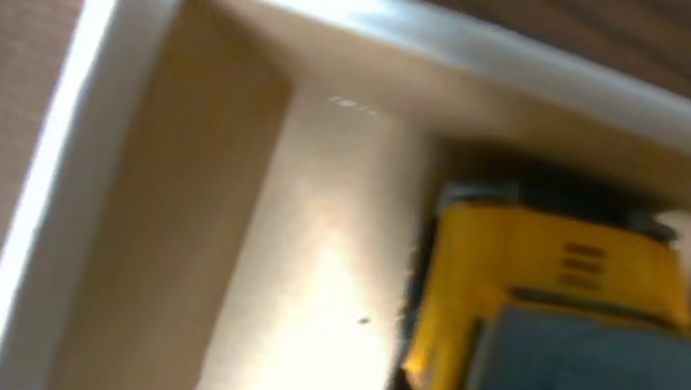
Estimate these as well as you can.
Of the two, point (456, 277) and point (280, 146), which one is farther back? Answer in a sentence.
Comparing point (456, 277) with point (280, 146), the object at greater depth is point (280, 146).
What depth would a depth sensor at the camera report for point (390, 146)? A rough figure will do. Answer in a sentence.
In this image, the depth of point (390, 146) is roughly 161 millimetres.
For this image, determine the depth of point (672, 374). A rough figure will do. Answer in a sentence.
The distance between the lens and point (672, 374) is 88 millimetres.
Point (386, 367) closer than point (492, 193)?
Nope.
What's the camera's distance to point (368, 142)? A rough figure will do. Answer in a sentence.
Along the camera's viewing axis, point (368, 142) is 162 millimetres out.
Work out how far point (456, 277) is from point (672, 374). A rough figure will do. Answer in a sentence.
The actual distance between point (456, 277) and point (672, 374) is close to 42 millimetres.
